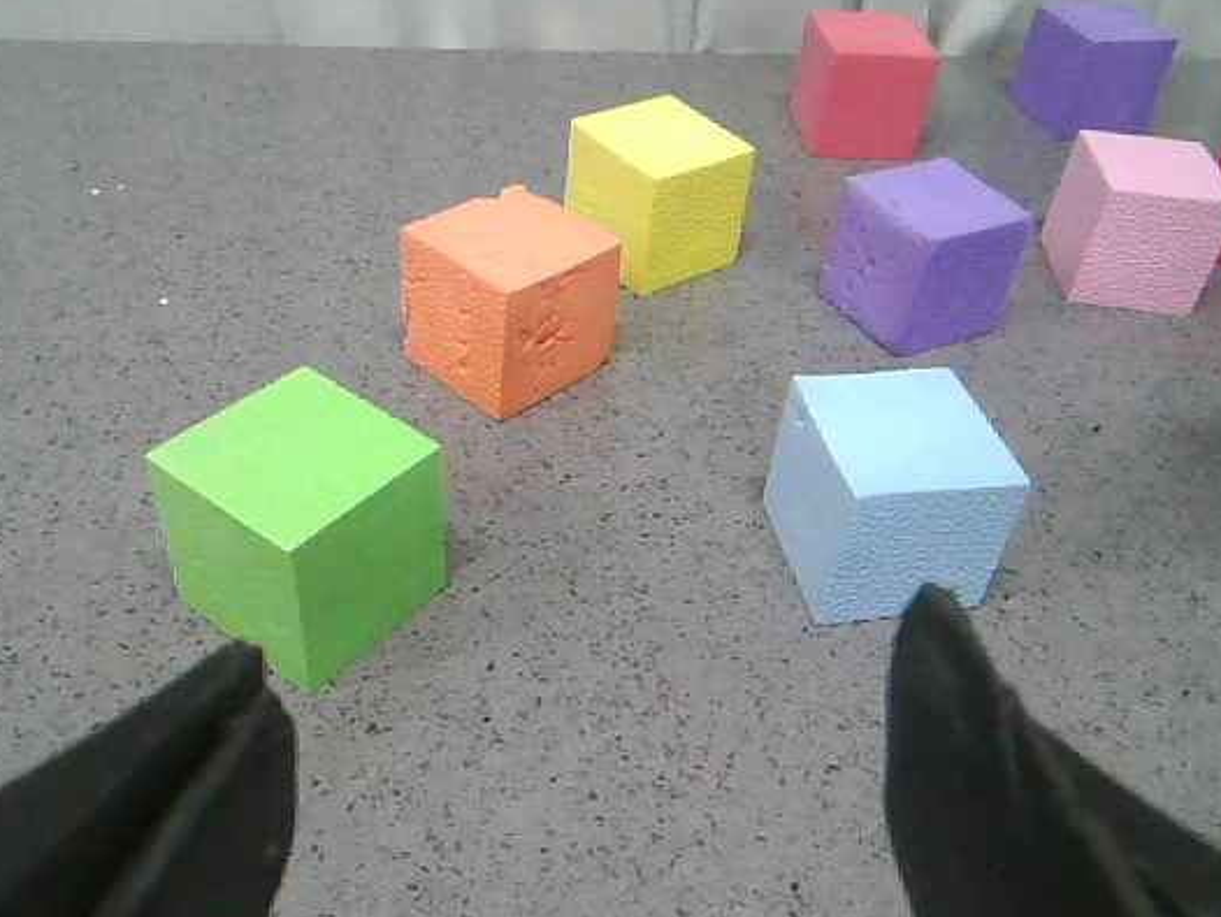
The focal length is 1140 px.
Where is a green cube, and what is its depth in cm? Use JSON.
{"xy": [302, 495], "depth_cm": 32.1}
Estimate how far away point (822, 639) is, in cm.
37.9
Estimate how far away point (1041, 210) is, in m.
0.621
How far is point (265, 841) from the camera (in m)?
0.103
